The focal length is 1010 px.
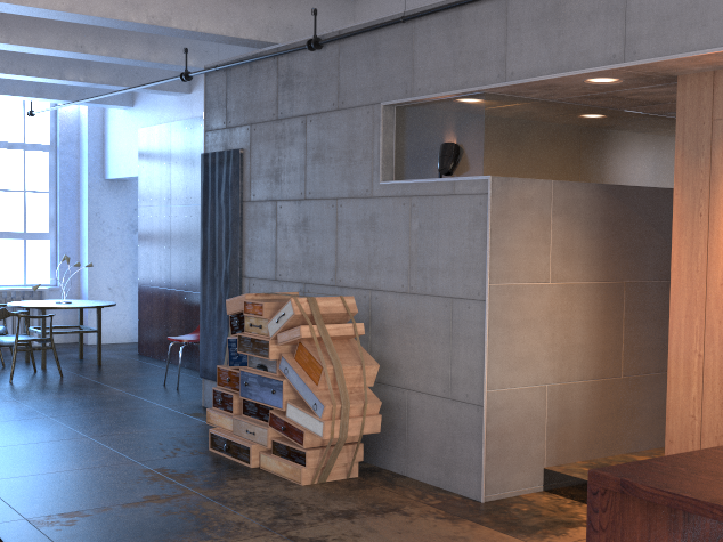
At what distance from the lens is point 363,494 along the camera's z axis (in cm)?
679

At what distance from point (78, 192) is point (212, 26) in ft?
24.8

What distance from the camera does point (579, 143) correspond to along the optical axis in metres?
7.20

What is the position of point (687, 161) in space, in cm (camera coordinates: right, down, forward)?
(189, -64, 575)

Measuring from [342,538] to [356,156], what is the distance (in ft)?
10.3

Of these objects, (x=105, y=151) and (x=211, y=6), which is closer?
(x=211, y=6)

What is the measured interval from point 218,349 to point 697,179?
5443 millimetres

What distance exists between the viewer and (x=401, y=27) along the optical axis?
24.0 feet

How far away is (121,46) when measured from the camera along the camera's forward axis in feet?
34.3

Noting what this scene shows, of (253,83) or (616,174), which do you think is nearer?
(616,174)

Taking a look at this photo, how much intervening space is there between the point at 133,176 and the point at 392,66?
800 cm

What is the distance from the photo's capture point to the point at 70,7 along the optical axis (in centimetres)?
833

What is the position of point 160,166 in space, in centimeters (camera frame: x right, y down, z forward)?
(-266, -139, 1376)

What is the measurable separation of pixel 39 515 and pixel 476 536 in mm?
2676

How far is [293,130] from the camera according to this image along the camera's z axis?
28.4ft

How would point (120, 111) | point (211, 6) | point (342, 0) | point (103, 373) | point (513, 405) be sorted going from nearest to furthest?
point (513, 405) → point (211, 6) → point (342, 0) → point (103, 373) → point (120, 111)

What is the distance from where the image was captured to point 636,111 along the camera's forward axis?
24.6ft

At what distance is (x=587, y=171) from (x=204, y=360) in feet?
14.9

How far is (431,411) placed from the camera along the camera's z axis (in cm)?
704

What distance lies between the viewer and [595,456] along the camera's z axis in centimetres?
715

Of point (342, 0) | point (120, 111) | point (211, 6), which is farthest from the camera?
point (120, 111)

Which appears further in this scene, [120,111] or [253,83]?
[120,111]

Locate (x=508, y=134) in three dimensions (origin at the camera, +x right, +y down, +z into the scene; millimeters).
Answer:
(996, -930, 6830)
